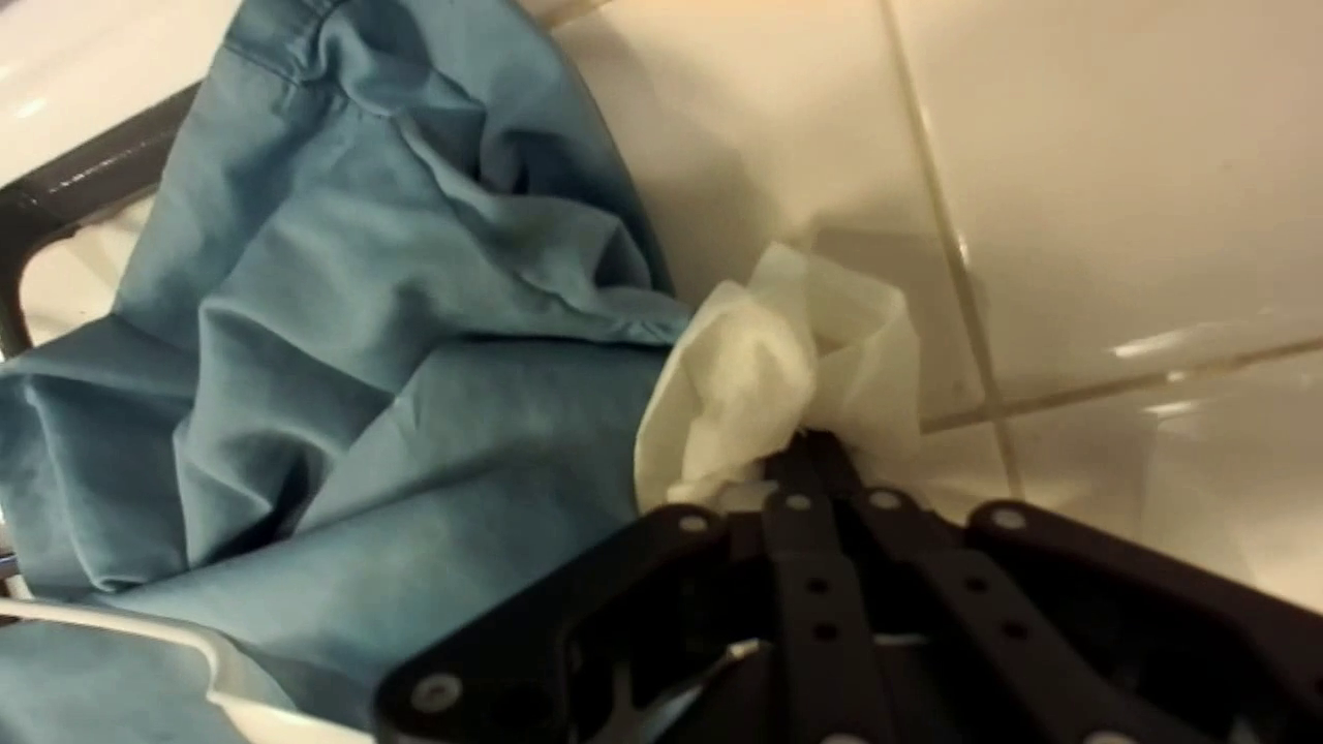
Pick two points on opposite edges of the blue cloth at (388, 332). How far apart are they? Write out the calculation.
Actual span: about 14.4 cm
Opposite edges: (195, 623), (568, 63)
Span in the image = sqrt((568 - 195)^2 + (623 - 63)^2) = 673 px
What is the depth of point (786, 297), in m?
0.151
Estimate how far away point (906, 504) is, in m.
0.128
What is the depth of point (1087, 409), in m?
0.153
